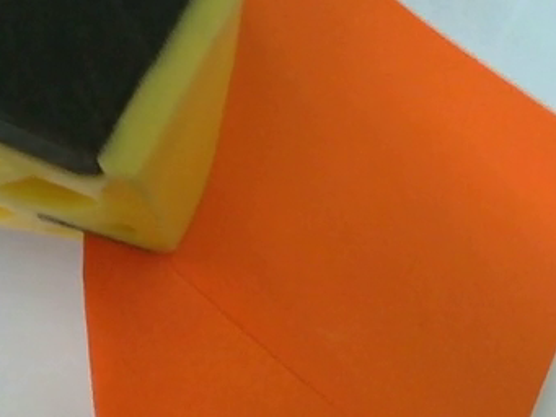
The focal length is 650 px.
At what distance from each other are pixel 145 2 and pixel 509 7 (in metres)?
0.180

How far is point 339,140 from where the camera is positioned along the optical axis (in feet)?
0.537

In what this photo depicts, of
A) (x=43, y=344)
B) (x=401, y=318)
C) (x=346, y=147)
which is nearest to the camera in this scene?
(x=43, y=344)

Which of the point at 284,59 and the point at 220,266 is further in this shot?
the point at 284,59

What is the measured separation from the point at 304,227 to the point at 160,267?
0.035 m

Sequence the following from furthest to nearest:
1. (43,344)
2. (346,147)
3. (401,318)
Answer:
(346,147), (401,318), (43,344)

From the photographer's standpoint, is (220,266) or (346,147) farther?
(346,147)

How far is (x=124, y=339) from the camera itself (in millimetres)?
122

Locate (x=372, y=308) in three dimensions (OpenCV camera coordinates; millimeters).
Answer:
(20, 22, 140)

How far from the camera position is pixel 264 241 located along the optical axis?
0.142m

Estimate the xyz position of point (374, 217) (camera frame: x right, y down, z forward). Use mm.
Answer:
(22, 2, 154)

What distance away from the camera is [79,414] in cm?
11.3

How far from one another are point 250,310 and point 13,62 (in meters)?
0.088

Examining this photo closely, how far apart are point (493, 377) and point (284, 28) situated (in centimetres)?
10.2

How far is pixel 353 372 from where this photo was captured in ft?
0.427

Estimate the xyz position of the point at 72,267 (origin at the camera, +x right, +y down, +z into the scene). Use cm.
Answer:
(-4.3, 1.2, 13.0)

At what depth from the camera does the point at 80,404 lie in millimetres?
114

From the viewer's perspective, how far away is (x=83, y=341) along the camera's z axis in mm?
122

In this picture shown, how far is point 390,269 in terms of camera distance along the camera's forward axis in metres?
0.147

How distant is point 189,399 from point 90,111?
75 mm

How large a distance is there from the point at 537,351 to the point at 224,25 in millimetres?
107

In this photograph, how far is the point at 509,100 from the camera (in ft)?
0.619

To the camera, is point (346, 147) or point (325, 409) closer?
point (325, 409)
